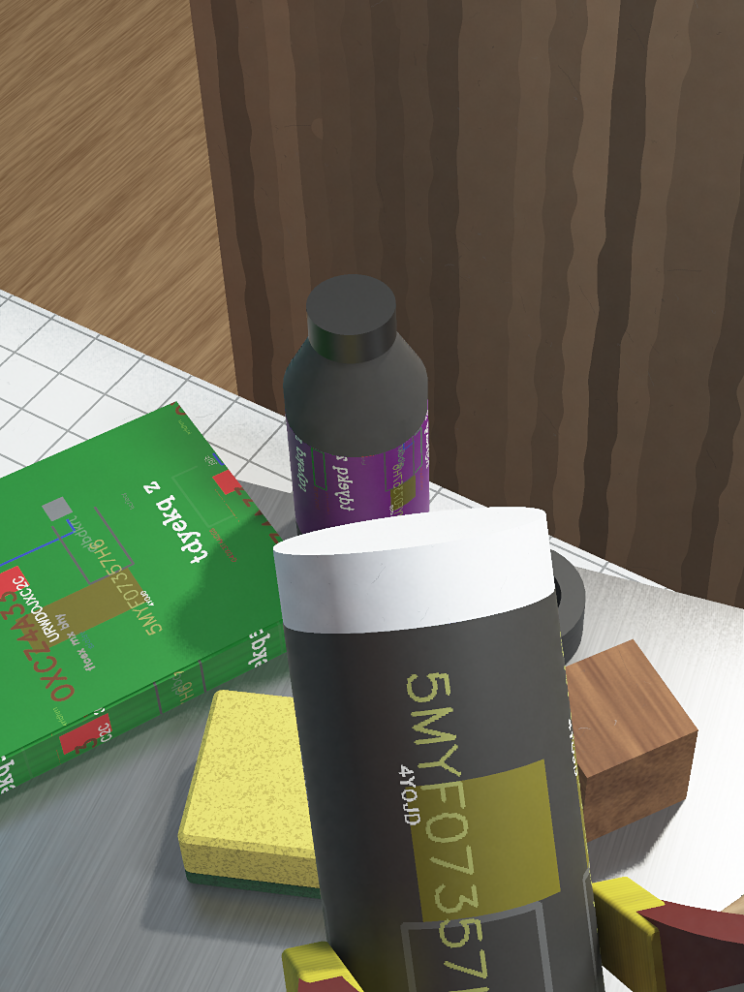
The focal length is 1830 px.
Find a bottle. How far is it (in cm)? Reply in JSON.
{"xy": [356, 410], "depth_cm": 61.5}
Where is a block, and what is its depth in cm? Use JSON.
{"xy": [627, 738], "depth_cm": 58.2}
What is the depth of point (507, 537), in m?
0.341
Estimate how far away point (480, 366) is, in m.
1.177
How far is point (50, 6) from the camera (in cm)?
244.4
